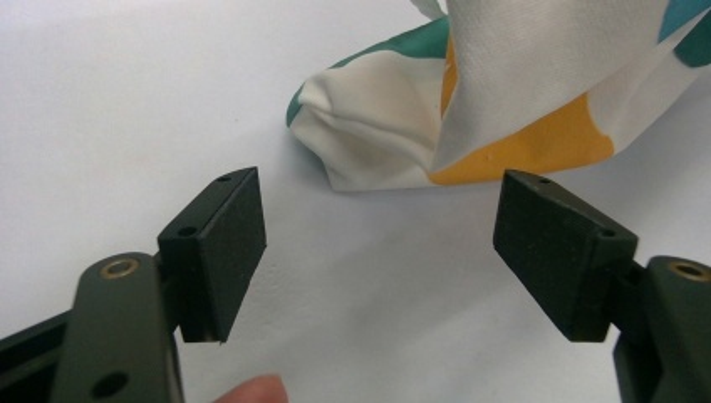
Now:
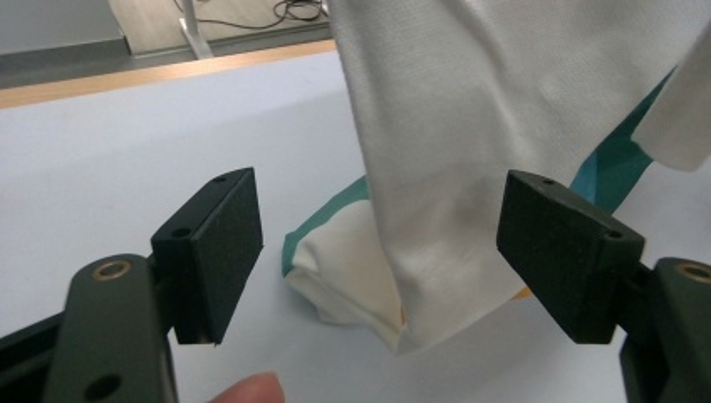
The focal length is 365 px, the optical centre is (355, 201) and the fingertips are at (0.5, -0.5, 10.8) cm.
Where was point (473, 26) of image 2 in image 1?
out of view
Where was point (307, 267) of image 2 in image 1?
[317, 105]
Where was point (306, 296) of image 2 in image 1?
[314, 150]
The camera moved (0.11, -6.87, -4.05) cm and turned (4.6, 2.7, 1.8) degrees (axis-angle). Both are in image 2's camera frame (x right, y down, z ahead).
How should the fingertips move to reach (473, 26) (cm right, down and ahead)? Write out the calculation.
Same point in image 1: out of view, so can't triangulate
Depth by eye ~ 10.2 cm
Right of the camera = (x - centre x) * depth / focal length = (473 - 355) * 10.2 / 365 = 3.3 cm
Down from the camera = (y - centre y) * depth / focal length = (26 - 201) * 10.2 / 365 = -4.9 cm
Offset = (right, down, depth) - fingertips = (3.3, -4.9, 10.2) - (0.5, -0.5, 10.8) = (2.8, -4.4, -0.6) cm
Between the fingers? no
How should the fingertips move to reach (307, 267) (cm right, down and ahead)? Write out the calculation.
Same point in image 1: (317, 105)
Lens distortion: small
Corrected for the turn = (317, 105) rotated by (-4.6, -2.7, -1.8) degrees = (298, 137)
Disparity in y = 137 - 267 = -130 px
Pixels from centre = 137 - 201 = -64 px
Depth = (focal length * move down - pixels from centre * move ahead) / disparity = (365 * (-6.87) - (-64) * (-4.05)) / (-130) = (-2507.55 - 259.2) / (-130) = -2766.75 / (-130) = 21.3 cm
Right of the camera = (x - centre x) * depth / focal length = (307 - 355) * 21.3 / 365 = -2.8 cm
Down from the camera = (y - centre y) * depth / focal length = (267 - 201) * 21.3 / 365 = 3.9 cm
Offset = (right, down, depth) - fingertips = (-2.8, 3.9, 21.3) - (0.5, -0.5, 10.8) = (-3.3, 4.4, 10.5) cm
Between the fingers? no
